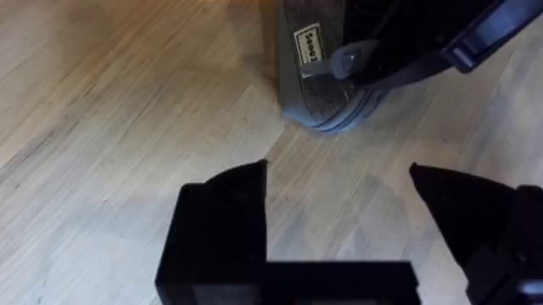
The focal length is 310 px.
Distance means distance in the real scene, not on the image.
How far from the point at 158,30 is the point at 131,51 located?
28 millimetres

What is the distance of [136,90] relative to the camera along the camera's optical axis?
24.0 cm

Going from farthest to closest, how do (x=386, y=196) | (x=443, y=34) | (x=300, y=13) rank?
(x=386, y=196) > (x=300, y=13) > (x=443, y=34)

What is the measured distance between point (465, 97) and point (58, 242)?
36.1 cm

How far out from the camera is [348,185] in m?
0.26

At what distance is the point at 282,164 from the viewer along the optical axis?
249 millimetres

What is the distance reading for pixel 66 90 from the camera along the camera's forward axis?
0.23 m

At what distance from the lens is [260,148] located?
0.25 meters

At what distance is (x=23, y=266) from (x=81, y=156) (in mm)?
79

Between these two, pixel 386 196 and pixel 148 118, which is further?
pixel 386 196

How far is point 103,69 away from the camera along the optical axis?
0.783ft

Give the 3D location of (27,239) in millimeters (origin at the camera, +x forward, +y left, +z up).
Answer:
(205, 160, -56)

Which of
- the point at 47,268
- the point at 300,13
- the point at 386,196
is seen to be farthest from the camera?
the point at 386,196

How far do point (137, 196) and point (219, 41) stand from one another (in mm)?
143

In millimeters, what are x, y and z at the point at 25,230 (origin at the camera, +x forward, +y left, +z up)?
(206, 162, -50)

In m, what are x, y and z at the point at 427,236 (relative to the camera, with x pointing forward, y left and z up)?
(0.259, -0.132, -0.068)

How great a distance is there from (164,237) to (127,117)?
94 mm

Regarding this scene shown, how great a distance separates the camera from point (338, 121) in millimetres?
236

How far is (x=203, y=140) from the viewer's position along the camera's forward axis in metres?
0.24

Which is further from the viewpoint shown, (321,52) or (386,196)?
(386,196)

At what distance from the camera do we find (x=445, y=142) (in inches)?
11.10

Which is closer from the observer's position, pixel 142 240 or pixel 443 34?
pixel 443 34

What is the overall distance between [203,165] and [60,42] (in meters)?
0.14
